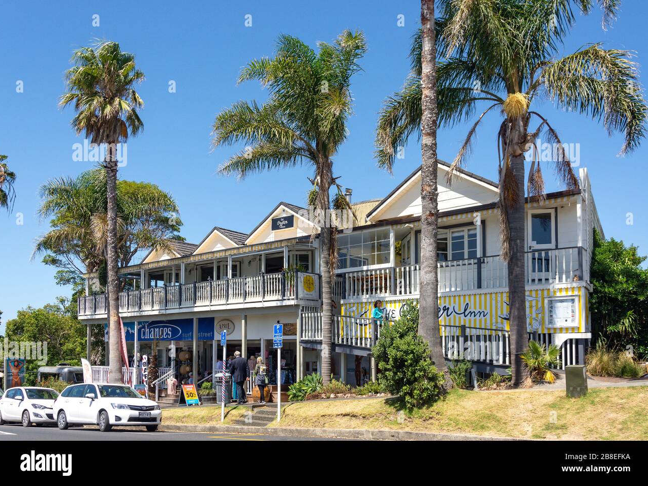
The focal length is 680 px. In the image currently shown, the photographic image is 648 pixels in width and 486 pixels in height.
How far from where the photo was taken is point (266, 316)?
26.7 metres

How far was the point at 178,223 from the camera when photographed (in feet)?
136

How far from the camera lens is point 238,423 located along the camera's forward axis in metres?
19.2

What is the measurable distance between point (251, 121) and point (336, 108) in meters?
3.13

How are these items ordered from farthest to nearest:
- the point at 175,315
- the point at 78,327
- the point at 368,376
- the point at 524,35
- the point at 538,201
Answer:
the point at 78,327, the point at 175,315, the point at 368,376, the point at 538,201, the point at 524,35

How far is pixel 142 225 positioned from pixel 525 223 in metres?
20.8

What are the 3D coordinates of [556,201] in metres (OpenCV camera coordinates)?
(7.09, -1.26, 20.61)

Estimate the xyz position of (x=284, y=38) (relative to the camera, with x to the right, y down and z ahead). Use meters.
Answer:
(-1.21, -6.25, 20.67)

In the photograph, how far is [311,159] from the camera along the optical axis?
21.5m

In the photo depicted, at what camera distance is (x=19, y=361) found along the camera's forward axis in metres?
36.3

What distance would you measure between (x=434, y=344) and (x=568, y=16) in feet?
29.2

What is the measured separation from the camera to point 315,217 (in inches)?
862

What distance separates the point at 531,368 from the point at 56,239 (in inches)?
908

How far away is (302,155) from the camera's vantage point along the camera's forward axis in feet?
70.9

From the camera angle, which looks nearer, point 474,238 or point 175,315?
point 474,238

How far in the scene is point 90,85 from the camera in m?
25.9

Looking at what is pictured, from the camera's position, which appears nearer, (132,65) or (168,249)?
(132,65)

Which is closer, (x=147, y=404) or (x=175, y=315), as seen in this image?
(x=147, y=404)

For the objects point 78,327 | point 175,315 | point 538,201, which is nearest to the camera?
point 538,201

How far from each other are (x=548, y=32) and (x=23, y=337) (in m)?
37.9

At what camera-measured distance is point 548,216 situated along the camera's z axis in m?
21.3

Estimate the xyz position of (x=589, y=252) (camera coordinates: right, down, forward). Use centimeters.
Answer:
(847, 32, 2150)

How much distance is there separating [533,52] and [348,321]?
9.58 metres
